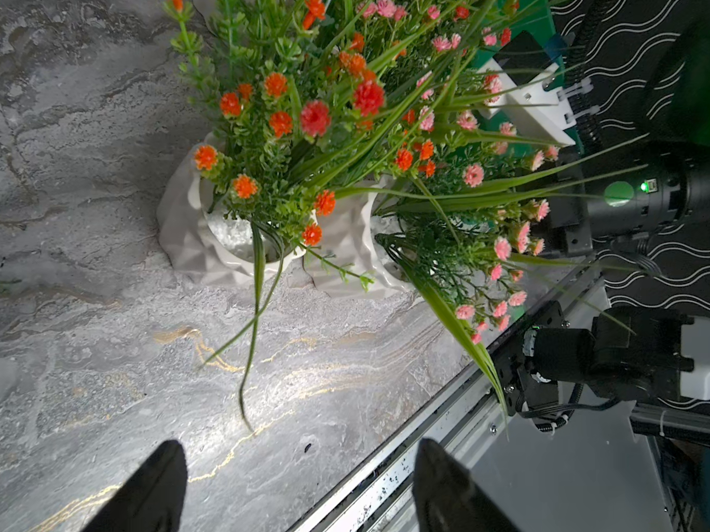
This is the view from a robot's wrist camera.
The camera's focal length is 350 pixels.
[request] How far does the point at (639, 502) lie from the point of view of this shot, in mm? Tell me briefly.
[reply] The camera sees the point at (639, 502) at a depth of 698 millimeters.
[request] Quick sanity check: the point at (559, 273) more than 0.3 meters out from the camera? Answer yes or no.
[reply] yes
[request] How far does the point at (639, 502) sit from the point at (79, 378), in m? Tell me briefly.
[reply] The straight-line distance between the point at (79, 378) and the point at (639, 502) is 0.892 meters.
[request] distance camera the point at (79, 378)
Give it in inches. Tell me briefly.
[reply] The point at (79, 378) sits 7.4 inches from the camera.
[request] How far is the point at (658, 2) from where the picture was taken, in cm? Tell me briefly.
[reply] The point at (658, 2) is at a depth of 57.4 centimeters.
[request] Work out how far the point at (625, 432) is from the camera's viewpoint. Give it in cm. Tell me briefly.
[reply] The point at (625, 432) sits 69.7 centimeters from the camera.
